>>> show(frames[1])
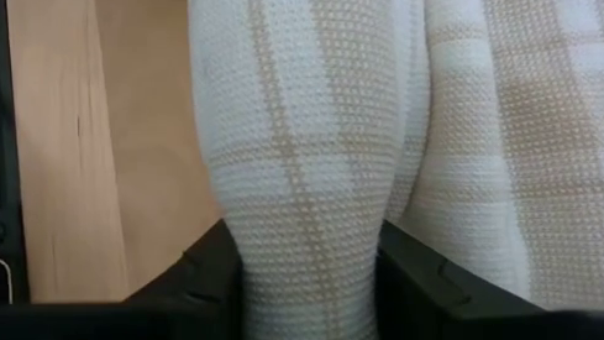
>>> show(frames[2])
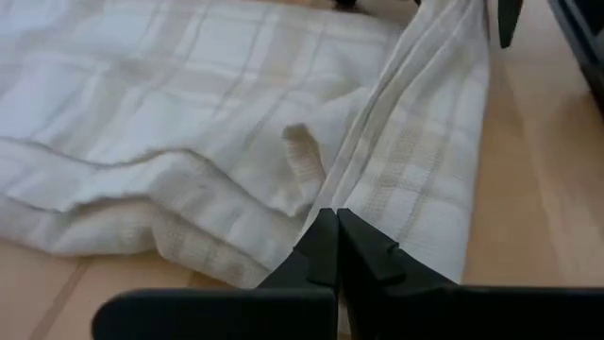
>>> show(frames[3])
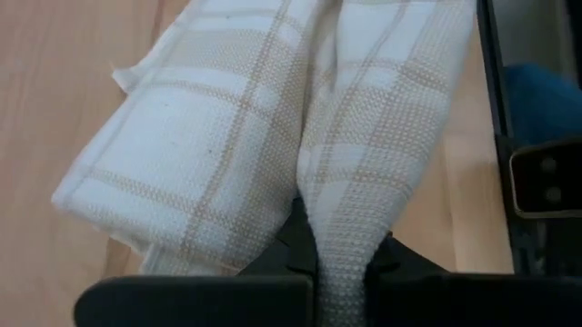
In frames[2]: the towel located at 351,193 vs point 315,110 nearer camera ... The towel located at 351,193.
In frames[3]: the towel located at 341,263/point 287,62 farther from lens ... Point 287,62.
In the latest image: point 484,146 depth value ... 21.6 centimeters.
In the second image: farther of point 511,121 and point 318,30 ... Point 318,30.
